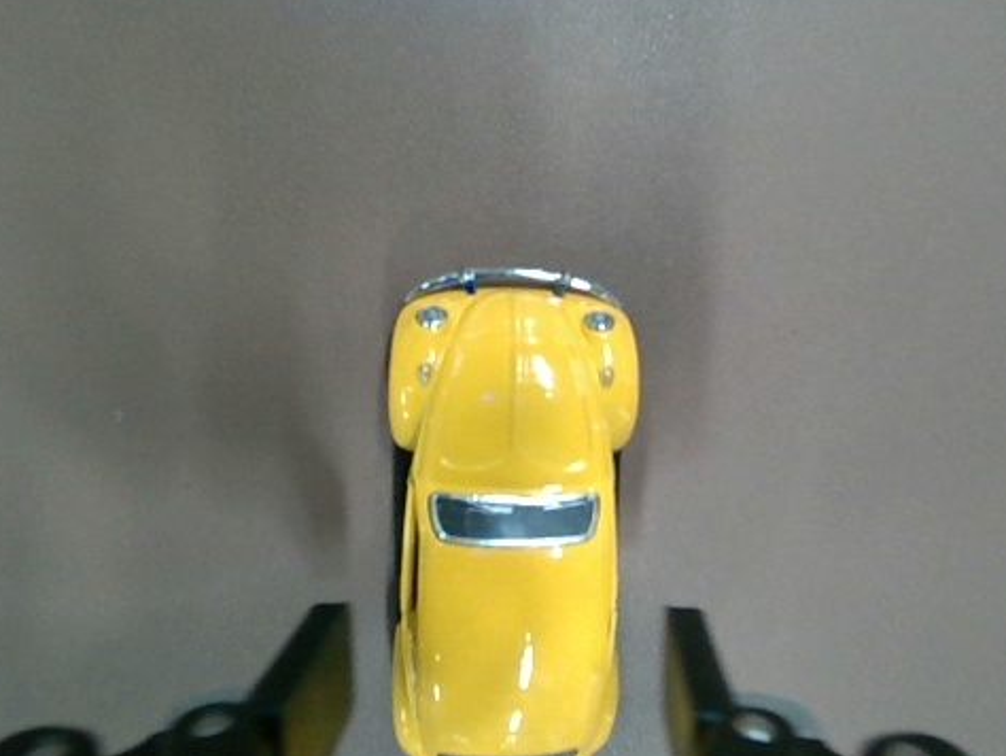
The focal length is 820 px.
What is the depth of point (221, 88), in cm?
15.2
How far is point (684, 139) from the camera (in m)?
0.165
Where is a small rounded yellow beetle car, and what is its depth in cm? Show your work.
Pixel: (506, 534)
Endpoints: (402, 535), (616, 535)
Apparent span = 616 - 402 = 214 px
Physical span ≈ 3.9 cm
Depth = focal length · physical span / apparent span = 820 · 3.9 / 214 = 14.9 cm
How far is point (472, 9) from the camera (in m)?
0.155
